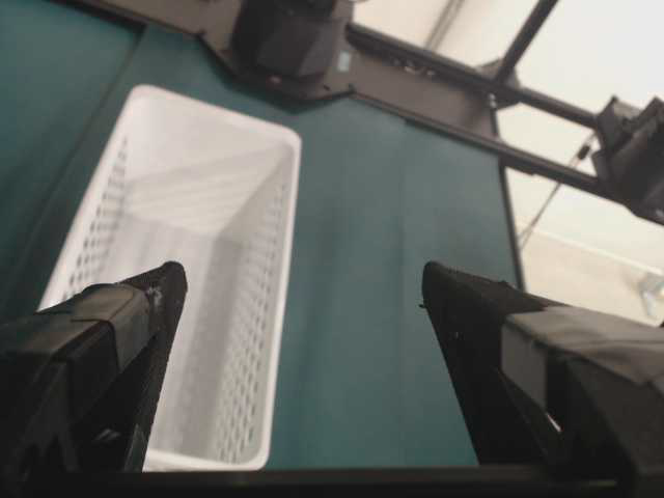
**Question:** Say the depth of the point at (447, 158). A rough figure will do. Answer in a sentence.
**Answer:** The point at (447, 158) sits 76 centimetres from the camera.

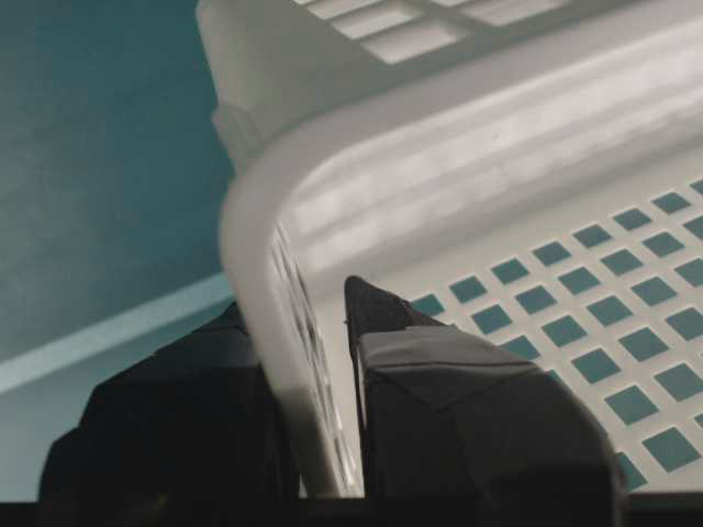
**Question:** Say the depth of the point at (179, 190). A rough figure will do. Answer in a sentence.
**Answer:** The point at (179, 190) sits 27 centimetres from the camera.

